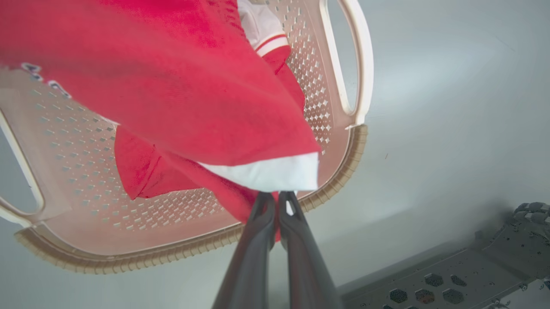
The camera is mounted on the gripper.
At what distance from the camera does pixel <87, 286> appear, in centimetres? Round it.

31 centimetres.

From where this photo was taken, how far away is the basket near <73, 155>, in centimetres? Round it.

20 centimetres.

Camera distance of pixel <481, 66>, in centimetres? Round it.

32 centimetres.

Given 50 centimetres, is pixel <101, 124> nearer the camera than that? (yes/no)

Yes.

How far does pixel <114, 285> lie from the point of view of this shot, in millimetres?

314 millimetres.

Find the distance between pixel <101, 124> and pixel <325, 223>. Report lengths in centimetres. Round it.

33 centimetres.

